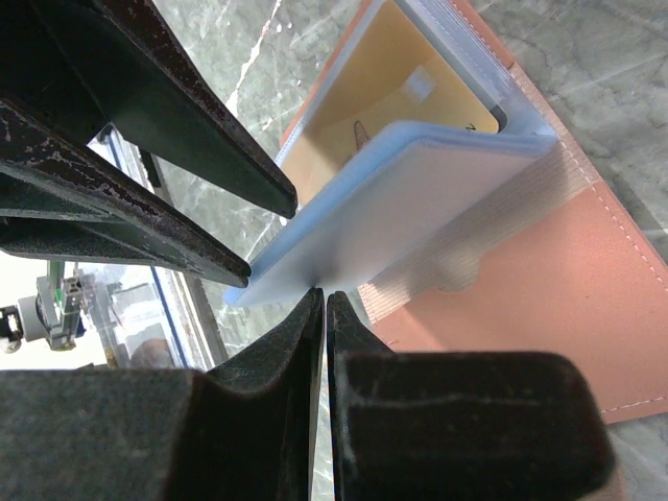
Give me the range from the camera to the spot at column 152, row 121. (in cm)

12.2 cm.

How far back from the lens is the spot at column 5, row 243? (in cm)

12.3 cm.

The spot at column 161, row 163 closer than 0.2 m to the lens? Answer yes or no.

No.

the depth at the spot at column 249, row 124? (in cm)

23.6 cm.

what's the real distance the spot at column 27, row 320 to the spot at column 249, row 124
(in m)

1.004 m.

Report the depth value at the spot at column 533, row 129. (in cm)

11.7 cm.

